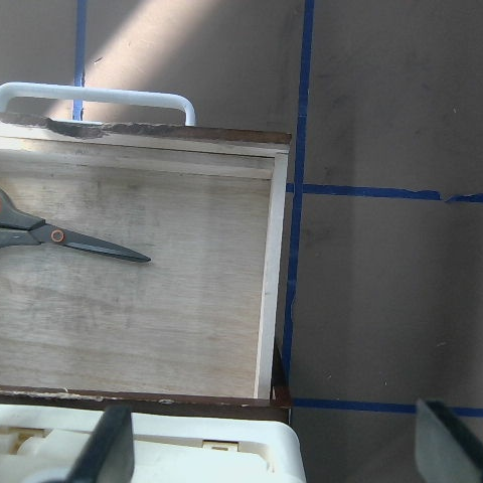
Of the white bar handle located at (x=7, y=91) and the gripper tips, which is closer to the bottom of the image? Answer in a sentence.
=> The gripper tips are nearer the bottom of the image than the white bar handle located at (x=7, y=91).
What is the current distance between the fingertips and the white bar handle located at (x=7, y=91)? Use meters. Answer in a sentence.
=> The gap between the jaw tips and the white bar handle located at (x=7, y=91) is about 0.335 m.
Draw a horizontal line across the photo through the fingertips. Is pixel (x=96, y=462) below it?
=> Yes.
